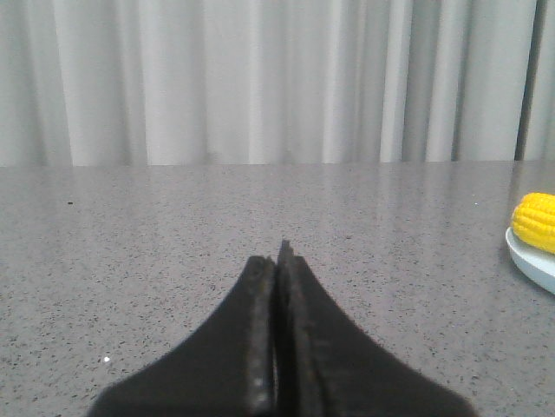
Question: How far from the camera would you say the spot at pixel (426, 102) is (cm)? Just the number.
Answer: 75.9

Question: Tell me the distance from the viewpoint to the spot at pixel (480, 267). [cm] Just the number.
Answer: 37.3

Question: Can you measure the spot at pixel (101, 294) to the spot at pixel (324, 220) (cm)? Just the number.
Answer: 25.0

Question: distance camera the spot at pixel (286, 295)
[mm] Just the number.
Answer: 101

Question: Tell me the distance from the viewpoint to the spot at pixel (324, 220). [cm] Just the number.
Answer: 48.7

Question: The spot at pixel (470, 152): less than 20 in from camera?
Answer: Nope

